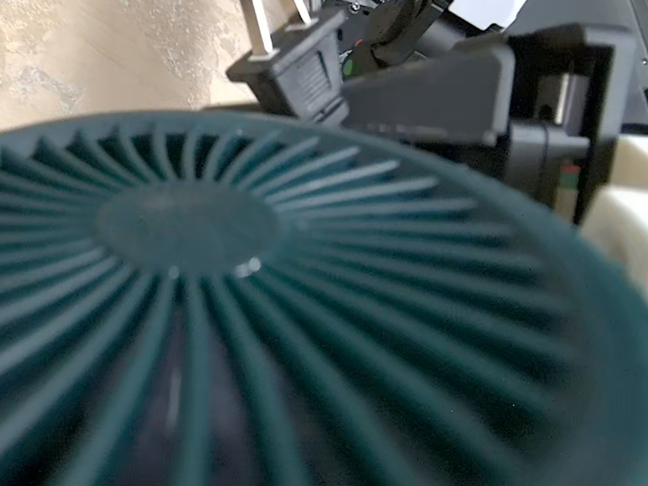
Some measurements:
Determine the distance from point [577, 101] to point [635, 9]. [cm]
81.5 centimetres

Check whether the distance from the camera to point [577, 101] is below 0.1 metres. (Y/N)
N

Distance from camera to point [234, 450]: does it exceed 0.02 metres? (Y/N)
Y

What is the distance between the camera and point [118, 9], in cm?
40.8 centimetres

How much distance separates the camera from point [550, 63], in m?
0.146 metres

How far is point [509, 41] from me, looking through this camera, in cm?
14.6 centimetres

